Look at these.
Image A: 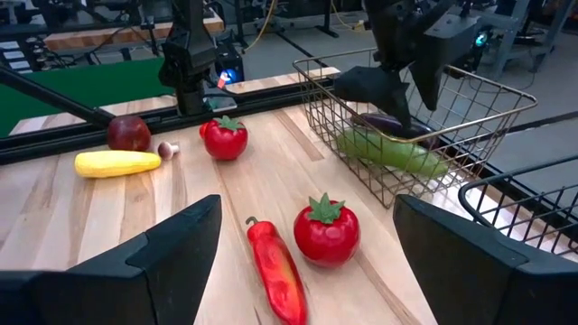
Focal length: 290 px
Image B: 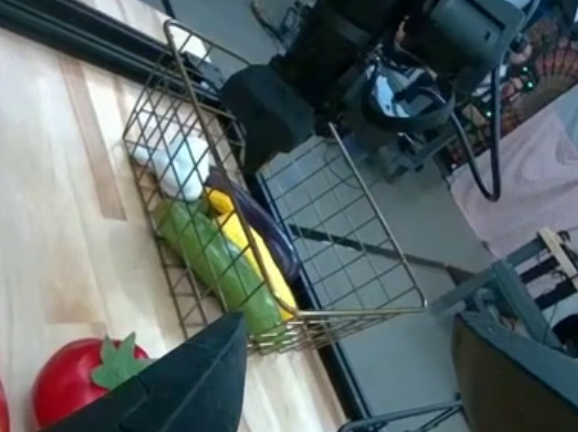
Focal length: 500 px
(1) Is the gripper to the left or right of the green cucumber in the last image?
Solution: Right.
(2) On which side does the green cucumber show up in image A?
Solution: Right.
